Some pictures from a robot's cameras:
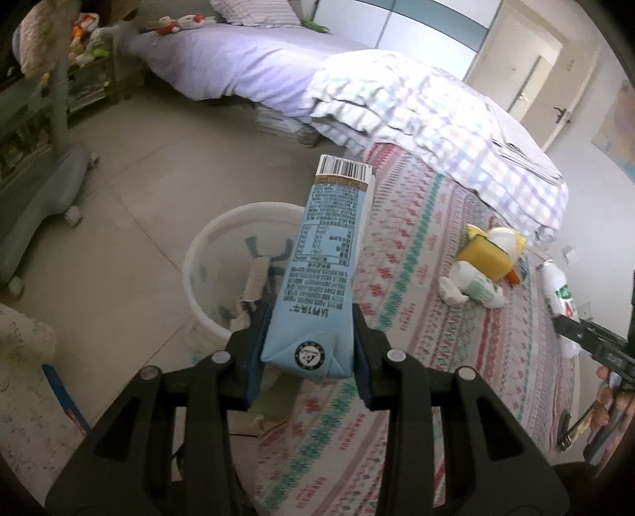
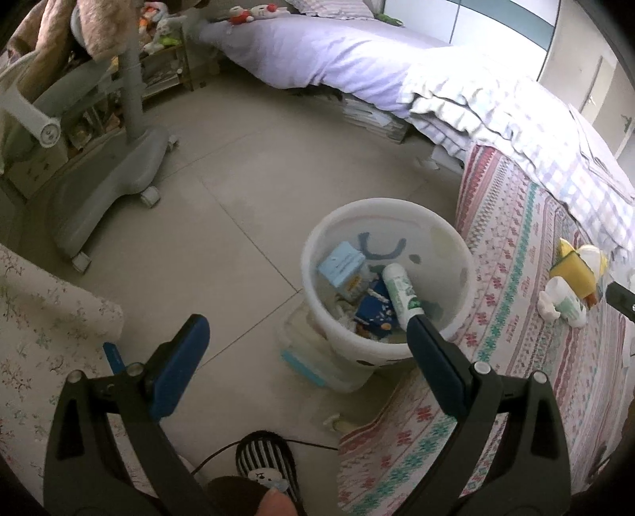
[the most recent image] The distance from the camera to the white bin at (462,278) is 0.220 m.
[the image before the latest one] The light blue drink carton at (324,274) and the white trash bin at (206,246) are 0.218 m apart.
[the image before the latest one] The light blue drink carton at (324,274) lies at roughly 0.100 m from the camera.
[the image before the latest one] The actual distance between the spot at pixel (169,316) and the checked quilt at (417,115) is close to 0.689 m.
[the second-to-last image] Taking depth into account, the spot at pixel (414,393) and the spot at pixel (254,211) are 0.282 m apart.
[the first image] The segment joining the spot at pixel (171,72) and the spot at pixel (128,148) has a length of 0.388 m.
